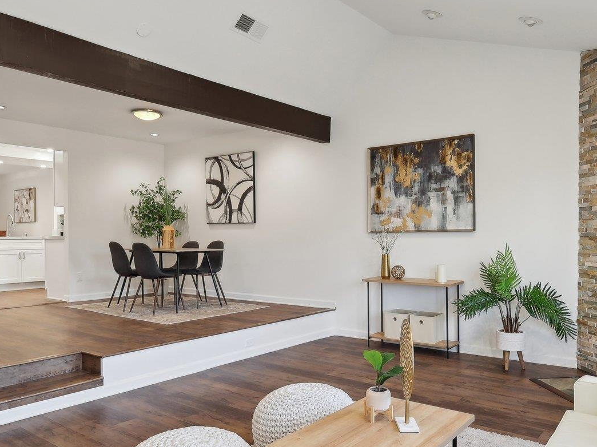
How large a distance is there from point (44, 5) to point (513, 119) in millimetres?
4106

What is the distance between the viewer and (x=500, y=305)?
17.0ft

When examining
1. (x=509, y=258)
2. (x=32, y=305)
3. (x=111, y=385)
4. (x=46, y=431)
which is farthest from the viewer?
(x=32, y=305)

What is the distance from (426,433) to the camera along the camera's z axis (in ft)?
6.81

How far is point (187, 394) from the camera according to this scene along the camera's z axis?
411cm

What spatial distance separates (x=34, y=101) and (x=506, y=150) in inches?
198

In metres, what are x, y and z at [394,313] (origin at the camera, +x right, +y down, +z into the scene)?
(1.06, 0.99, 5.75)

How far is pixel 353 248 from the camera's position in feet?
21.3

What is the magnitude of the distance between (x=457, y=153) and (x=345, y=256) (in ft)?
6.12

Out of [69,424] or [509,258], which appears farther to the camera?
[509,258]

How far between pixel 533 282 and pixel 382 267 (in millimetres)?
1549

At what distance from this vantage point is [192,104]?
4894mm

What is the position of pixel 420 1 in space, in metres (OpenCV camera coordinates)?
(1.01, -1.82, 4.44)

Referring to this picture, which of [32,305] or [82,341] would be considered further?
[32,305]

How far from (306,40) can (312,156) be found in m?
1.86

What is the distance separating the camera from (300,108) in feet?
20.4

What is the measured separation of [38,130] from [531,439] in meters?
6.88

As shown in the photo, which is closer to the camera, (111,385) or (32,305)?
(111,385)

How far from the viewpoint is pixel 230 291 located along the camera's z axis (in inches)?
312

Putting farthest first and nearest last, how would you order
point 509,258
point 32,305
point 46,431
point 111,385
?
point 32,305, point 509,258, point 111,385, point 46,431

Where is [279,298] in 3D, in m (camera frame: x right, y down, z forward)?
(-0.25, 1.04, 7.27)

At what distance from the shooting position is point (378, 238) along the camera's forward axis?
625 cm

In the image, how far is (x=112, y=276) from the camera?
26.8 feet
